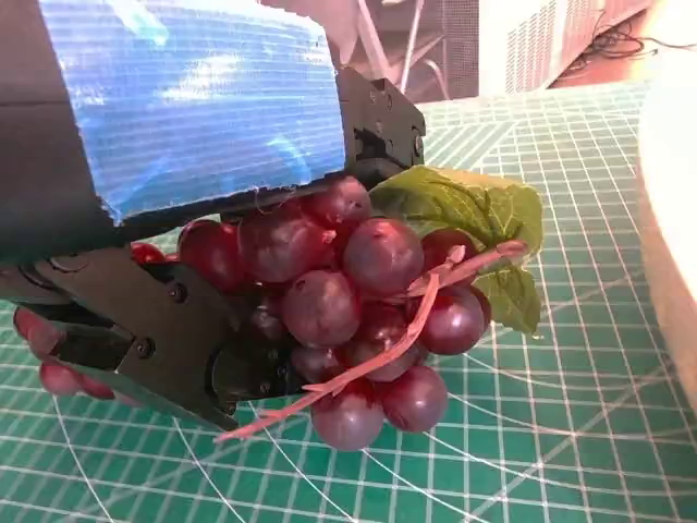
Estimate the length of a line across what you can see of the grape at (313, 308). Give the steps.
True size ≈ 1.8 cm
Opposite edges: (281, 308), (361, 308)
Size in pixels = 361 - 281 = 80 px
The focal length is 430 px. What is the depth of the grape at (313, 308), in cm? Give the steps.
Distance from the camera = focal length × true size / size in pixels = 430 × 1.8 / 80 = 9.7 cm
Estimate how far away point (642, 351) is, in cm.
13.1
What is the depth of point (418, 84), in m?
1.393
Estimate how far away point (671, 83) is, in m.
0.122
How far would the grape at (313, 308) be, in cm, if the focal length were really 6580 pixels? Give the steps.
Distance from the camera = focal length × true size / size in pixels = 6580 × 1.8 / 80 = 148.1 cm
